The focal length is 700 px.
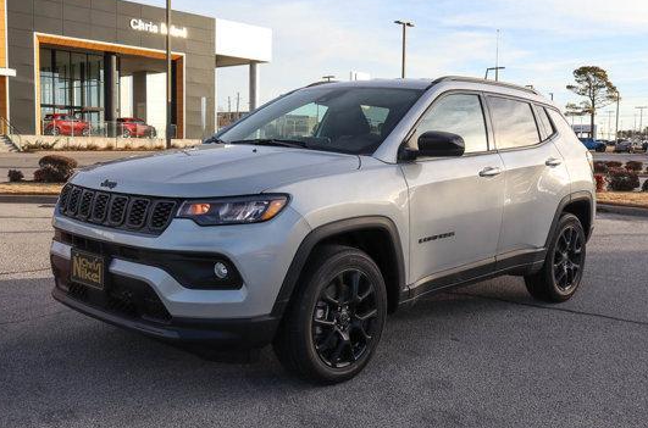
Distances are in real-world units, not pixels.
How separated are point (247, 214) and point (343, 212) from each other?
59 centimetres

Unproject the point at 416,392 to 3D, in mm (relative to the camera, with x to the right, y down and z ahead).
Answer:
(507, 975, 3858)

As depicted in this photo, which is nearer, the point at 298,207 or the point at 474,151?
the point at 298,207

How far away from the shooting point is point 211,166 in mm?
3778

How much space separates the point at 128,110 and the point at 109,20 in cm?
1241

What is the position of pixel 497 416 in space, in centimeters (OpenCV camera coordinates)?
(87, 102, 356)

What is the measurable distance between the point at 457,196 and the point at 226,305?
1.85 m

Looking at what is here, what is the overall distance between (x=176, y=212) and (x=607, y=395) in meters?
2.53

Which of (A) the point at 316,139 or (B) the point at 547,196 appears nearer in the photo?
(A) the point at 316,139

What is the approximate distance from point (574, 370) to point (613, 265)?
380 centimetres

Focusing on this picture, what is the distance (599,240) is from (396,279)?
244 inches

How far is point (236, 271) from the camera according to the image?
11.0 feet

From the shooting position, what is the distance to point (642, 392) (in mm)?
3954

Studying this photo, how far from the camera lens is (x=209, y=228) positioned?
11.0ft

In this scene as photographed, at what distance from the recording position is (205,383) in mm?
3883

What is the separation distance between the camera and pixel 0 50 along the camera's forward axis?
39894mm

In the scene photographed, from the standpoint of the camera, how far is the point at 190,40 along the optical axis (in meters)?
49.0

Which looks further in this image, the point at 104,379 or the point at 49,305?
the point at 49,305

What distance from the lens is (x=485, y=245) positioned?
4.86 meters

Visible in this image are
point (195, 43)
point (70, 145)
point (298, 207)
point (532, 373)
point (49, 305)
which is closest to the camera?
point (298, 207)

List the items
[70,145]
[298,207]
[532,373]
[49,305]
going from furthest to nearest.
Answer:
[70,145]
[49,305]
[532,373]
[298,207]

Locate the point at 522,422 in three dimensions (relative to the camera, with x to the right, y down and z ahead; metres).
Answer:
(0.98, 1.03, 3.50)

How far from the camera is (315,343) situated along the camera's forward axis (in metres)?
3.77
